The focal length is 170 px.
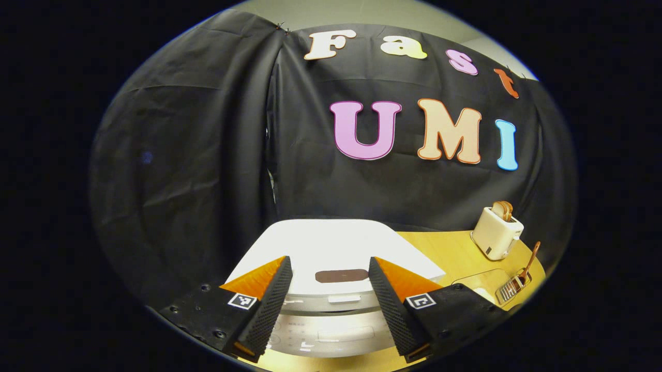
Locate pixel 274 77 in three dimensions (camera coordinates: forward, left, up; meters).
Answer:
(0.594, 0.274, 0.627)

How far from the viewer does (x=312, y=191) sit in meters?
0.74

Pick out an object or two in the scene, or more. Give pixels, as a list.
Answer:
- toaster [497, 232]
- holder [512, 290]
- spoon [533, 254]
- white rice cooker [331, 247]

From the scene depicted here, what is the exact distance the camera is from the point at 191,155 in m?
0.35

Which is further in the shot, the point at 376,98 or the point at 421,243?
the point at 376,98

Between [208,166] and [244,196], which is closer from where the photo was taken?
[208,166]

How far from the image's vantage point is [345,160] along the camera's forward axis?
2.245 feet

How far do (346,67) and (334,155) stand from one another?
1.641 ft

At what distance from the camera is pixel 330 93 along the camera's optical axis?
24.72 inches

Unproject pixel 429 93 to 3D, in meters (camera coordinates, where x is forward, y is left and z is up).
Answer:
(0.487, -0.414, 0.465)

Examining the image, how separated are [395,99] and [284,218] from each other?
0.80 m

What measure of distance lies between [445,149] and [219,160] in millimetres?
852

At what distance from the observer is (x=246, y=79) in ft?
1.58

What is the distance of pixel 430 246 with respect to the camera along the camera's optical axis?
1.613 ft

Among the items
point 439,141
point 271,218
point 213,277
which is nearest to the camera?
point 213,277

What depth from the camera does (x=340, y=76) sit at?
58.5 centimetres

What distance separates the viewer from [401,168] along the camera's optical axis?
632mm

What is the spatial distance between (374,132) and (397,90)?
9.59 inches
